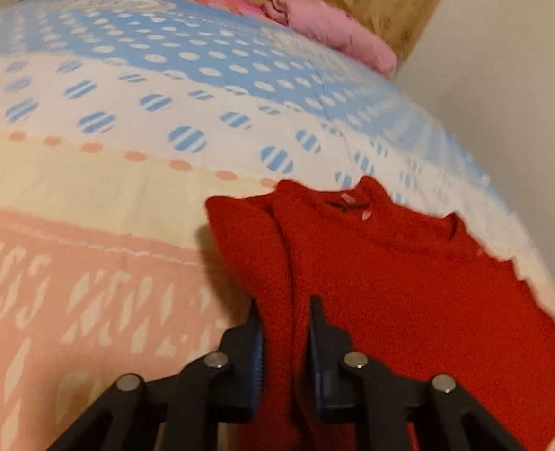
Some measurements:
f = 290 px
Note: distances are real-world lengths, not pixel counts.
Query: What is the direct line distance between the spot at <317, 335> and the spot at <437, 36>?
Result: 80.1 in.
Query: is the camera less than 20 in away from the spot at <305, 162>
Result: Yes.
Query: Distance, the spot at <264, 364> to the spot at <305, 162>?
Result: 7.3 in.
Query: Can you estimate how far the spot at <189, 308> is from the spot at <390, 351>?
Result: 3.9 in.
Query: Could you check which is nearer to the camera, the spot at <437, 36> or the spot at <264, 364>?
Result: The spot at <264, 364>.
